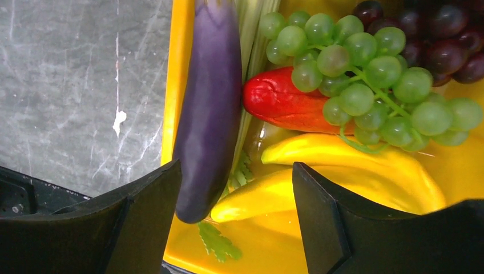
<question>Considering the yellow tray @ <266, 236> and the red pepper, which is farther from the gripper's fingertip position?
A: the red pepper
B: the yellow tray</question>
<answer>B</answer>
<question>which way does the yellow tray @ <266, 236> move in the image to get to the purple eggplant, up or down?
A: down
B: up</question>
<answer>B</answer>
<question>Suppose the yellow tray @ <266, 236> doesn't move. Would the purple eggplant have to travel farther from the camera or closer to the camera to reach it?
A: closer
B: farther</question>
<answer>B</answer>
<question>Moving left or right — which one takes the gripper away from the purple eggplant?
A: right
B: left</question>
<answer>A</answer>
